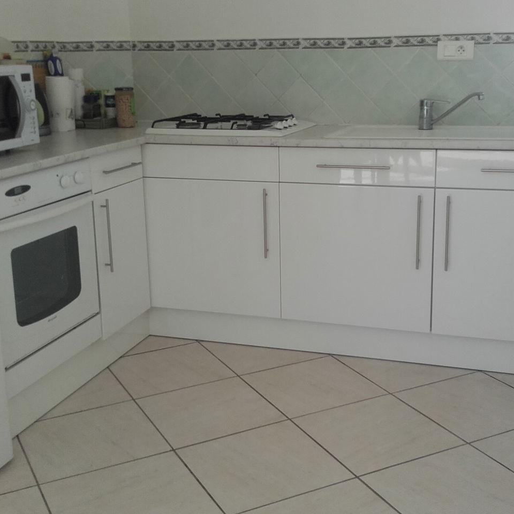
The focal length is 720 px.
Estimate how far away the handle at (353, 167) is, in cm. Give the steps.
Endpoints: (315, 165), (390, 167)
True size ≈ 28.0 cm
Size in pixels = √((390 - 315)² + (167 - 165)²) = 75 px
Distance = focal length · true size / size in pixels = 720 · 28.0 / 75 = 268.8 cm
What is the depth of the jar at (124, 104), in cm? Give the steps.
Endpoints: (124, 86), (126, 128)
True size ≈ 18.6 cm
Size in pixels = √((126 - 124)² + (128 - 86)²) = 42 px
Distance = focal length · true size / size in pixels = 720 · 18.6 / 42 = 318.9 cm
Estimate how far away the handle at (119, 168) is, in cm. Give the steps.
Endpoints: (102, 173), (141, 162)
True size ≈ 15.4 cm
Size in pixels = √((141 - 102)² + (173 - 162)²) = 41 px
Distance = focal length · true size / size in pixels = 720 · 15.4 / 41 = 270.4 cm
